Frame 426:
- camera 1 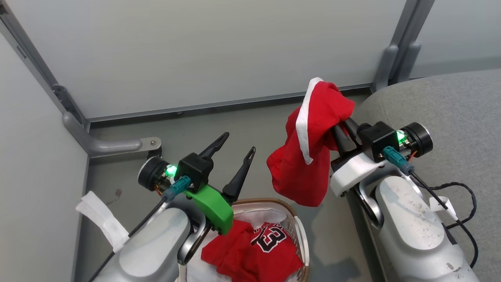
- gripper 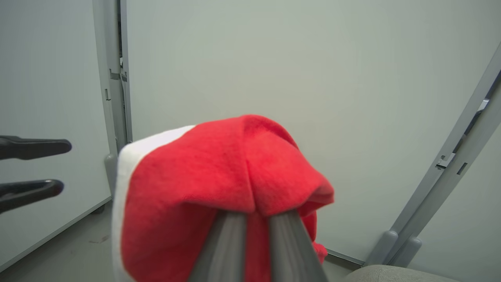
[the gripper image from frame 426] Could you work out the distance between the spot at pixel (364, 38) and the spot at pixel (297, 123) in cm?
25.6
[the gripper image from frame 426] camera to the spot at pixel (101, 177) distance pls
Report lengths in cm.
63.4
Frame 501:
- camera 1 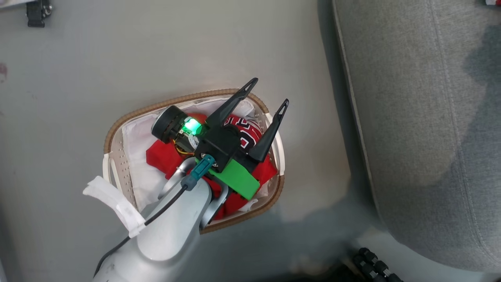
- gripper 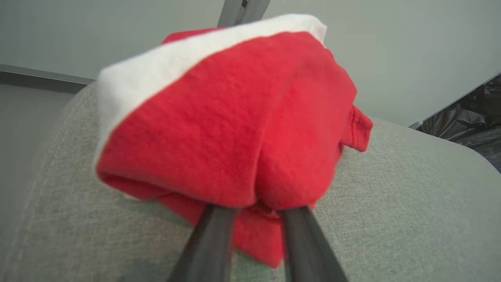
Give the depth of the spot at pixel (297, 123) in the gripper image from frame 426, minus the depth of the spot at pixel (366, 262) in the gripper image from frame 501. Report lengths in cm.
42.8
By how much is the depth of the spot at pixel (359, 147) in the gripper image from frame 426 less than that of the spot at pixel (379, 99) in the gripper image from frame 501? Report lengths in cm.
17.2
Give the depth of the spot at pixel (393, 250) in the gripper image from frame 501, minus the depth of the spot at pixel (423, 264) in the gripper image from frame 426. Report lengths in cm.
-43.5
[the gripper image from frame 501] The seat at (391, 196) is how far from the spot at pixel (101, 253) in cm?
23.1
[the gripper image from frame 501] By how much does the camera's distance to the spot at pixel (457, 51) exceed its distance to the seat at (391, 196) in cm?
37.8
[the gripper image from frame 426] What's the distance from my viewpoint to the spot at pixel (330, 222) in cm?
62.8
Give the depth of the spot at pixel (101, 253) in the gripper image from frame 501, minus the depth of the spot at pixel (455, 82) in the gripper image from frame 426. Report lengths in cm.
-32.9
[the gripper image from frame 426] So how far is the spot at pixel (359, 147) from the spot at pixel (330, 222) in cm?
27.2
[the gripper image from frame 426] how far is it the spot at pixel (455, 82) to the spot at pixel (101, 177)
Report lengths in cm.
103.3
